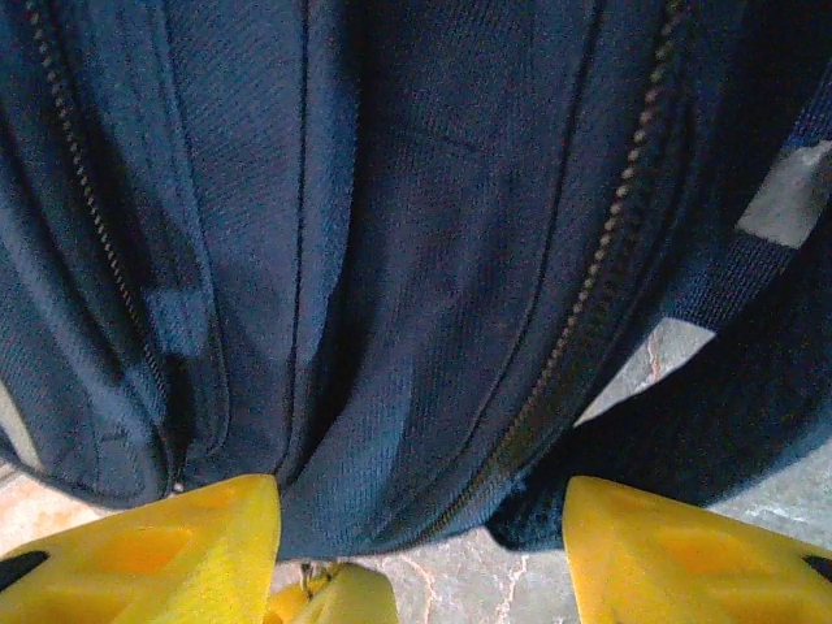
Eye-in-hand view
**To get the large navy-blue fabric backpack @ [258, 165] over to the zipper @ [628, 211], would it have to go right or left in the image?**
right

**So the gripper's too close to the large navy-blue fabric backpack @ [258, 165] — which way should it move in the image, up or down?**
down

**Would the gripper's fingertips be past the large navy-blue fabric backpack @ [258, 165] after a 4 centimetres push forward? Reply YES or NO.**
YES

